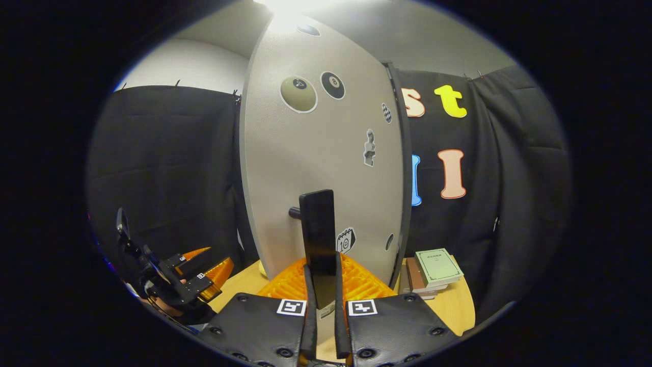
dist the door at 321,152 to the point at 290,295? I need it in cm. 13.7
Based on this photo, what's the distance between the point at 186,182 and the point at 465,165? I need it in cm. 152.4
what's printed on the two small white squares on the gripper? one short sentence They have black and white blocky marker patterns, like fiducial tags.
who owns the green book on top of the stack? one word Unknown
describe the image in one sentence A fisheye wrist view shows a black and orange gripper in front of a tall grey panel with stickers, with black curtains, colourful cutout letters and a stack of books on a wooden table around it.
Checking: how far is the point at 465,165 from my camera right now? I need it in cm. 66.4
